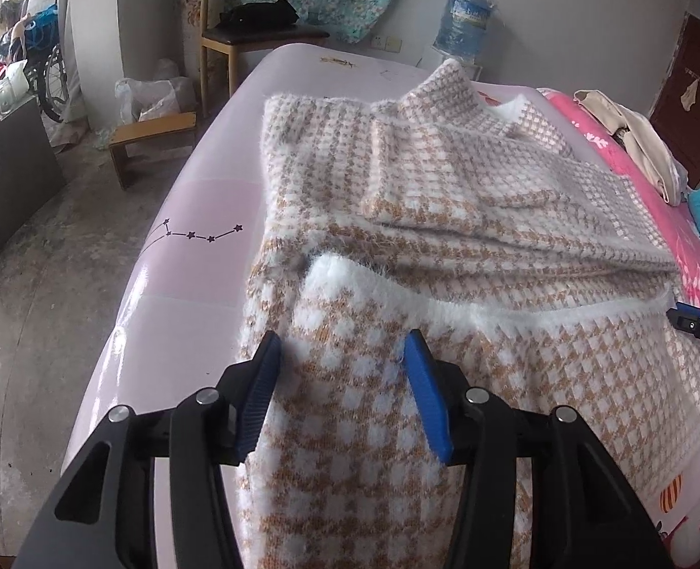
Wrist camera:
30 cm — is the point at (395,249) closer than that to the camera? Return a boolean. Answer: true
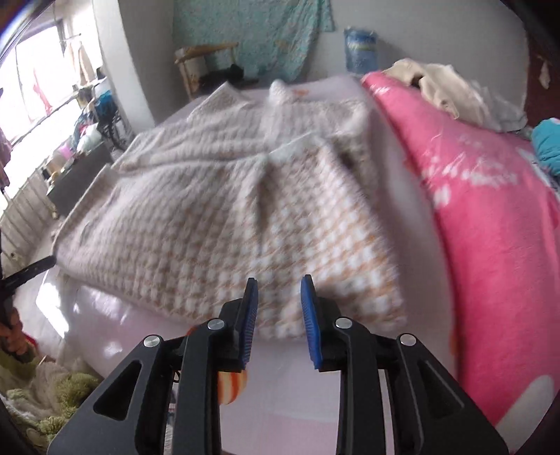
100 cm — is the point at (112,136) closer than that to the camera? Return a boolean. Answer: false
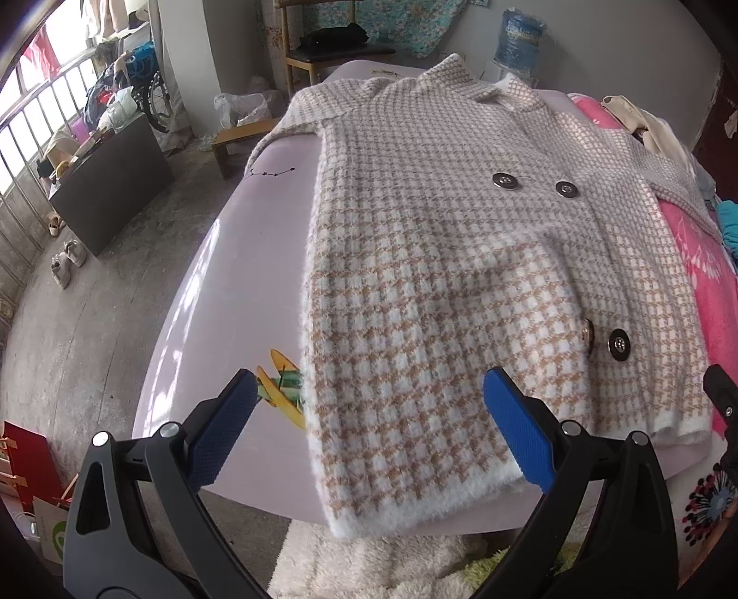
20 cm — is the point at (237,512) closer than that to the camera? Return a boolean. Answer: false
